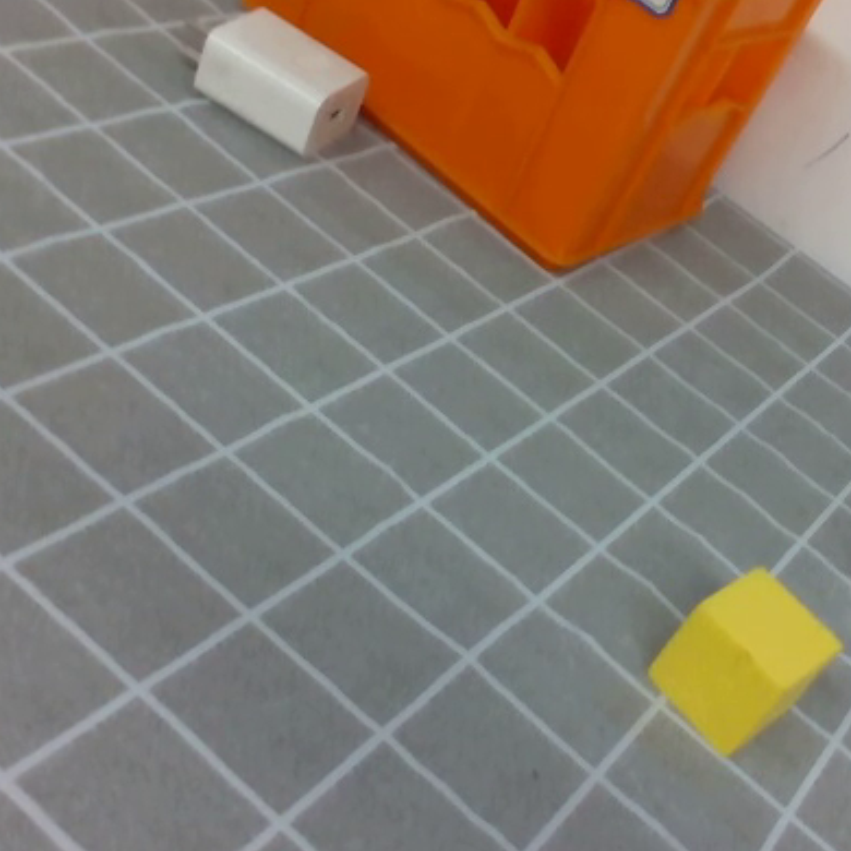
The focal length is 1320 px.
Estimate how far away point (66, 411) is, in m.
0.378
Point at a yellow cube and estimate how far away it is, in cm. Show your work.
Location: (747, 651)
Opposite edges: (685, 714), (797, 602)
Size in pixels = √((797 - 685)² + (714 - 602)²) = 158 px
True size ≈ 4.8 cm
Distance from the camera = focal length · true size / size in pixels = 1320 · 4.8 / 158 = 40.1 cm
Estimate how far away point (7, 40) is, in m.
0.498
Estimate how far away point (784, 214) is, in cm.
66.7
